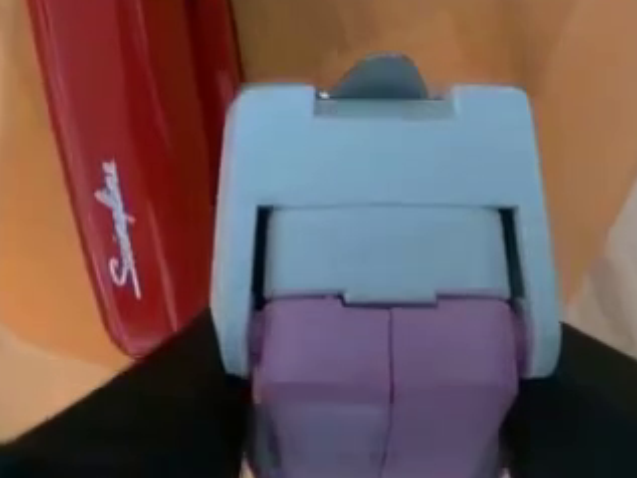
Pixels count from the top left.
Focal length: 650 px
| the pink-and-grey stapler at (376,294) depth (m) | 0.07 |
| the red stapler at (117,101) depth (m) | 0.15 |
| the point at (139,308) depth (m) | 0.16 |
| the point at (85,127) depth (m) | 0.15 |
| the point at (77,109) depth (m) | 0.15 |
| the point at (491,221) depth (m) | 0.08 |
